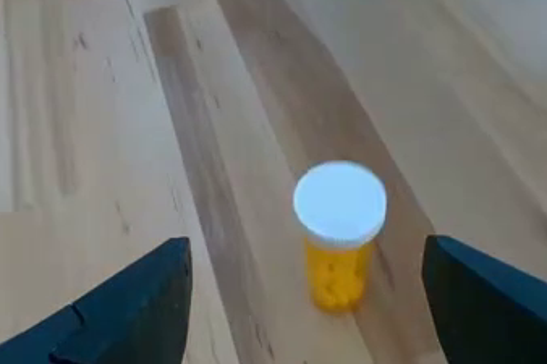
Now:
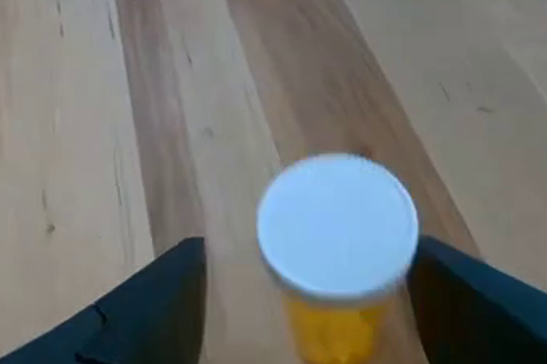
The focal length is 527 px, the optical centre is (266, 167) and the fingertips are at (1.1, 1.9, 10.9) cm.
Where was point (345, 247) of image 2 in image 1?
[347, 213]
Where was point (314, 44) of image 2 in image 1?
[310, 85]
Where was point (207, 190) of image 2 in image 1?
[239, 195]
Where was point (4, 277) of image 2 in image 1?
[96, 264]
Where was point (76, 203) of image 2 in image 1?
[143, 209]
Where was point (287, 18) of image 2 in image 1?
[287, 66]
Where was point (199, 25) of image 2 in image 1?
[221, 73]
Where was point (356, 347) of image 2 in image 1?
[352, 292]
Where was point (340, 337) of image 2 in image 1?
[341, 287]
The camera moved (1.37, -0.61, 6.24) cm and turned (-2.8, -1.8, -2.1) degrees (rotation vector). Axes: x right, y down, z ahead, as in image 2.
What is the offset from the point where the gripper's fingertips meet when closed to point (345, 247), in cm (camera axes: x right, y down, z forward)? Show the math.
Match in image 1: (347, 213)
Lens distortion: small
Without the rotation = (347, 213) rotated by (2.8, 1.8, 2.1) degrees = (362, 191)
Shift in y = 191 - 247 = -56 px
Pixels from centre = 191 - 167 = 24 px
Depth = (focal length * move down - pixels from centre * move ahead) / shift = (527 * (-0.61) - 24 * 6.24) / (-56) = (-321.47 - 149.76) / (-56) = -471.23 / (-56) = 8.4 cm
Right of the camera = (x - centre x) * depth / focal length = (345 - 266) * 8.4 / 527 = 1.3 cm
Down from the camera = (y - centre y) * depth / focal length = (247 - 167) * 8.4 / 527 = 1.3 cm
From the fingertips = (right, down, depth) - fingertips = (1.3, 1.3, 8.4) - (1.1, 1.9, 10.9) = (0.2, -0.6, -2.5) cm
Between the fingers? maybe
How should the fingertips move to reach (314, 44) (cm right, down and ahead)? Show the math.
Match in image 1: (310, 85)
Lens distortion: small
Without the rotation = (310, 85) rotated by (2.8, 1.8, 2.1) degrees = (331, 60)
Shift in x = 331 - 314 = 17 px
Pixels from centre = 331 - 266 = 65 px
Depth = (focal length * move right - pixels from centre * move ahead) / shift = (527 * 1.37 - 65 * 6.24) / 17 = (721.99 - 405.6) / 17 = 316.39 / 17 = 18.6 cm
Right of the camera = (x - centre x) * depth / focal length = (314 - 266) * 18.6 / 527 = 1.7 cm
Down from the camera = (y - centre y) * depth / focal length = (44 - 167) * 18.6 / 527 = -4.3 cm
From the fingertips = (right, down, depth) - fingertips = (1.7, -4.3, 18.6) - (1.1, 1.9, 10.9) = (0.6, -6.2, 7.7) cm
Between the fingers? no
